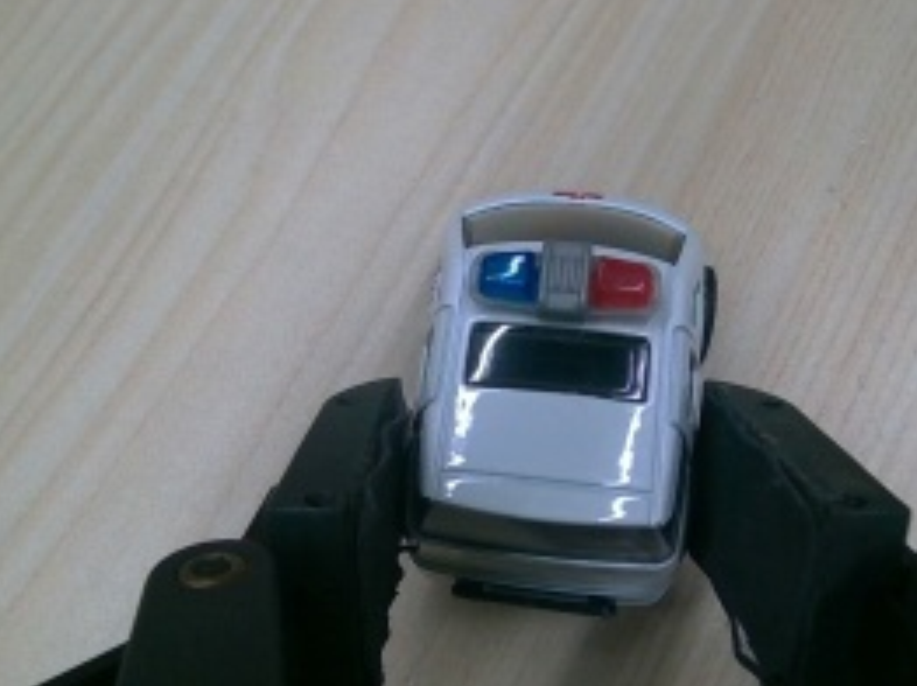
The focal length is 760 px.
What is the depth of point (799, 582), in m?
0.07
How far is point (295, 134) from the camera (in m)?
0.15
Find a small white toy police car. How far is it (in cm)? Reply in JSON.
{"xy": [575, 292], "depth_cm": 9.4}
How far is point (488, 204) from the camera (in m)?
0.10
